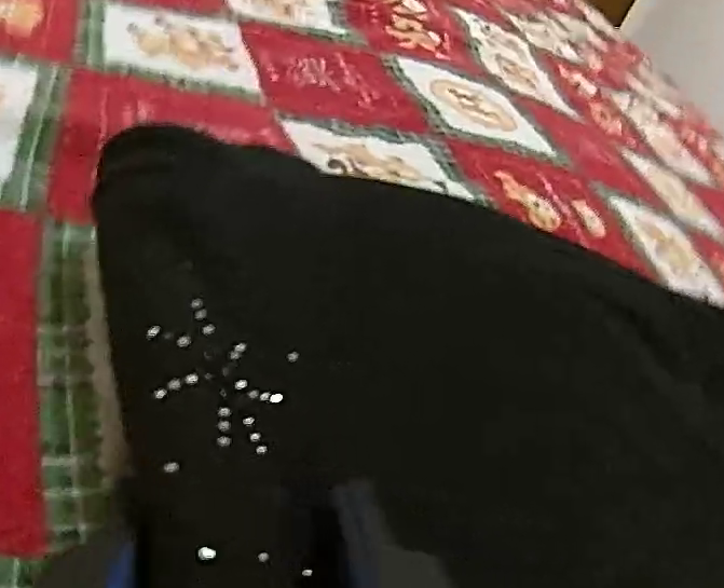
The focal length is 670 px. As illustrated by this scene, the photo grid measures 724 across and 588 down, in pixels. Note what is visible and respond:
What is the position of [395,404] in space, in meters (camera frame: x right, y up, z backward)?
(0.008, -0.024, -0.144)

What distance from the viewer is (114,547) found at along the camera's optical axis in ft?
0.296

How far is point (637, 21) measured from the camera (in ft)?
9.071

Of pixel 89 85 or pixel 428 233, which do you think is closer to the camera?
pixel 428 233

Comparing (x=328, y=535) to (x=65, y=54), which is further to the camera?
(x=65, y=54)

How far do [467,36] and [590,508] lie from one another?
1.347 feet

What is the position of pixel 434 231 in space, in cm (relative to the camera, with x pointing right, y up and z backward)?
(2.1, 1.8, -18.5)

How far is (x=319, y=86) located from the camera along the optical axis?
1.011 feet

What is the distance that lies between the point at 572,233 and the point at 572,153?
0.108 meters

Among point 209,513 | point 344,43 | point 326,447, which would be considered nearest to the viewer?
point 209,513

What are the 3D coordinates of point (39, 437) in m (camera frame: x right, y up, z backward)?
(-0.066, -0.030, -0.122)

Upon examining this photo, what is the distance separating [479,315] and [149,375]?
0.091m

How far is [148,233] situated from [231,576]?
0.077 m

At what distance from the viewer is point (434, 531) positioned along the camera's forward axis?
0.129m

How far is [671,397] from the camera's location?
0.199 metres

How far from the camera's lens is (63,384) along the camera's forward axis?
0.437 ft

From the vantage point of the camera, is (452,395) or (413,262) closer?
(452,395)

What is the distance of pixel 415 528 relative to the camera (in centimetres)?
12.8

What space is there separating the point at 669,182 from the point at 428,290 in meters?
0.384

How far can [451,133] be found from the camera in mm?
320

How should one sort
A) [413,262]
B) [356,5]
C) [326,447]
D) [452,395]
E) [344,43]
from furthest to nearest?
1. [356,5]
2. [344,43]
3. [413,262]
4. [452,395]
5. [326,447]

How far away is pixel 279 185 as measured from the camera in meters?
0.169

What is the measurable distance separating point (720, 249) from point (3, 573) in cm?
45.9
